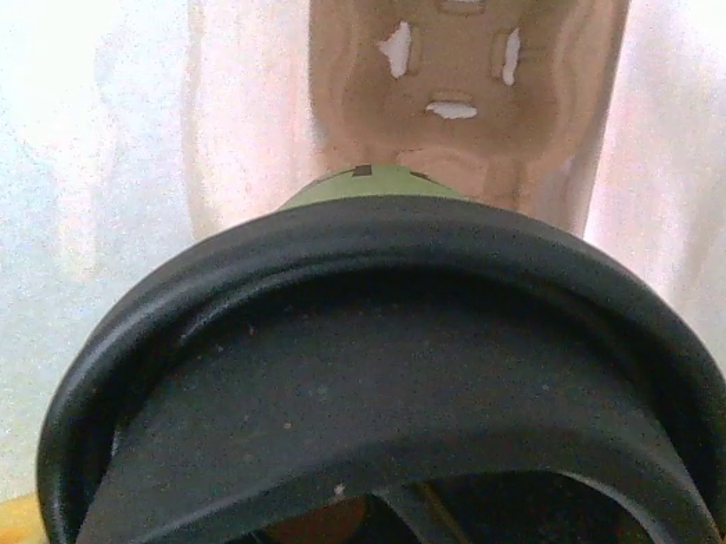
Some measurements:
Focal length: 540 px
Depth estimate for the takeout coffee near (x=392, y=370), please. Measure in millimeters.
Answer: 52 mm.
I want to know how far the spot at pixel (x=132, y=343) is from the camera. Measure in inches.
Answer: 2.4 in.
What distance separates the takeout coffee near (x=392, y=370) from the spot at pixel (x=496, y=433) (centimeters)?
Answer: 1.1 cm.
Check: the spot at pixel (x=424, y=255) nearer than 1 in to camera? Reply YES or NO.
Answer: NO.
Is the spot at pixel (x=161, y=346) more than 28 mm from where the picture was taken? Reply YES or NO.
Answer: YES.
